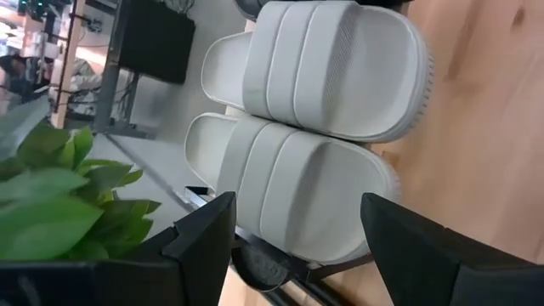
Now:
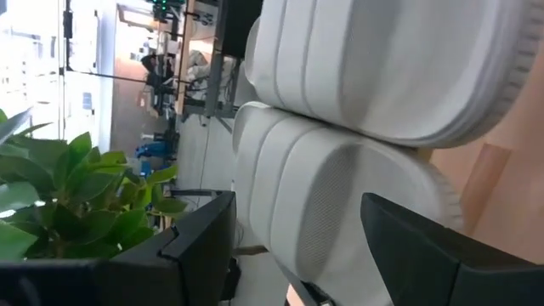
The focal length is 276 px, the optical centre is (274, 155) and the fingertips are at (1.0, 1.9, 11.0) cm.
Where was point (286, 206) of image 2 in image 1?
[276, 193]
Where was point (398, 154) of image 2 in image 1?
[360, 147]
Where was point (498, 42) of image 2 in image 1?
[418, 79]
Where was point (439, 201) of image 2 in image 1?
[392, 184]
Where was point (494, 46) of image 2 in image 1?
[416, 81]
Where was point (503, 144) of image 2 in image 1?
[394, 151]
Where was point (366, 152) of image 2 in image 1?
[334, 147]
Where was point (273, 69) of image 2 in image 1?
[263, 85]
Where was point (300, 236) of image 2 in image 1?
[289, 216]
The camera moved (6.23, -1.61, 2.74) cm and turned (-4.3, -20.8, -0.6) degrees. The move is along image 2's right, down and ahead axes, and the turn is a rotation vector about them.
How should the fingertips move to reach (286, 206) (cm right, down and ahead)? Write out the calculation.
Match in image 1: (276, 193)
Lens distortion: small
Corrected for the turn = (276, 193) rotated by (4.3, 20.8, 0.6) degrees = (380, 174)
Disparity in x = 380 − 286 = 94 px
Pixels from centre = 380 − 274 = 106 px
Depth = (focal length × move right − pixels from centre × move ahead) ÷ disparity = (276 × 6.23 − 106 × 2.74) ÷ 94 = (1719.48 − 290.44) ÷ 94 = 1429.04 ÷ 94 = 15.2 cm
Right of the camera = (x − centre x) × depth ÷ focal length = (286 − 274) × 15.2 ÷ 276 = 0.7 cm
Down from the camera = (y − centre y) × depth ÷ focal length = (206 − 155) × 15.2 ÷ 276 = 2.8 cm
From the fingertips = (right, down, depth) − fingertips = (0.7, 2.8, 15.2) − (1.0, 1.9, 11.0) = (-0.3, 0.9, 4.2) cm
Between the fingers? no
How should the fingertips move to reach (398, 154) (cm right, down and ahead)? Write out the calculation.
Match in image 1: (360, 147)
Lens distortion: small
Corrected for the turn = (360, 147) rotated by (4.3, 20.8, 0.6) degrees = (492, 124)
Disparity in x = 492 − 398 = 94 px
Pixels from centre = 492 − 274 = 218 px
Depth = (focal length × move right − pixels from centre × move ahead) ÷ disparity = (276 × 6.23 − 218 × 2.74) ÷ 94 = (1719.48 − 597.32) ÷ 94 = 1122.16 ÷ 94 = 11.9 cm
Right of the camera = (x − centre x) × depth ÷ focal length = (398 − 274) × 11.9 ÷ 276 = 5.3 cm
Down from the camera = (y − centre y) × depth ÷ focal length = (154 − 155) × 11.9 ÷ 276 = 0.0 cm
From the fingertips = (right, down, depth) − fingertips = (5.3, 0.0, 11.9) − (1.0, 1.9, 11.0) = (4.3, -1.9, 0.9) cm
Between the fingers? no
